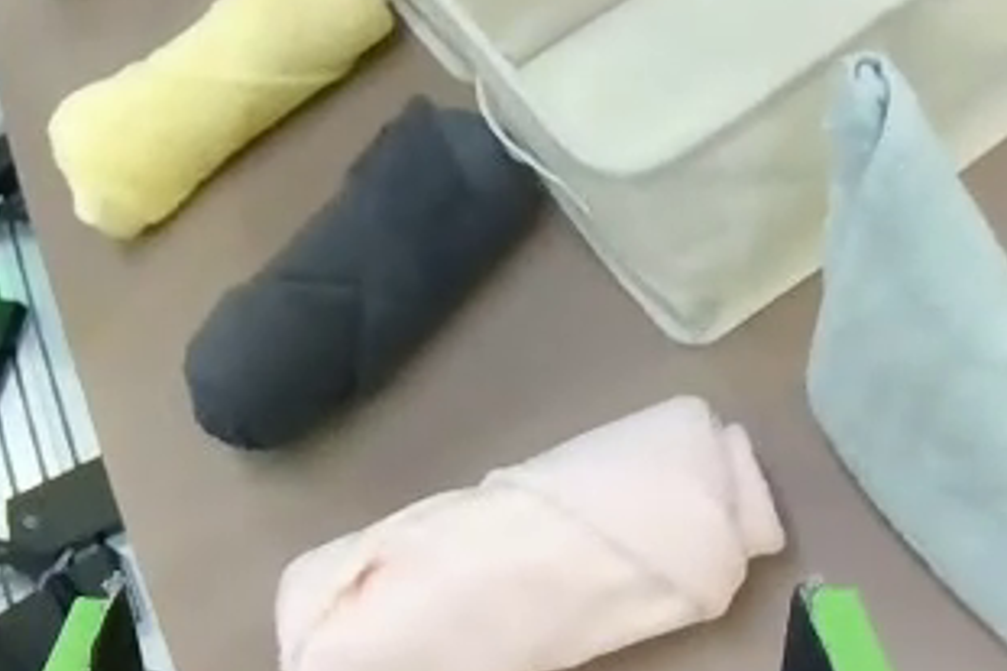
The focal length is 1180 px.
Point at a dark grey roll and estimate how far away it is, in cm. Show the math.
Location: (302, 338)
Edges: (212, 436), (494, 141)
Span in the image = √((494 - 212)² + (436 - 141)²) = 408 px
True span ≈ 20.0 cm
Depth = focal length · true span / span in the image = 1180 · 20.0 / 408 = 57.8 cm
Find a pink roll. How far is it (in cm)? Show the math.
Location: (607, 546)
Edges: (282, 652), (765, 483)
Span in the image = √((765 - 282)² + (652 - 483)²) = 512 px
True span ≈ 21.0 cm
Depth = focal length · true span / span in the image = 1180 · 21.0 / 512 = 48.4 cm
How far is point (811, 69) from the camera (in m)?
0.430
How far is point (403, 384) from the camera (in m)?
0.603
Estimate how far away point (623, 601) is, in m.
0.448
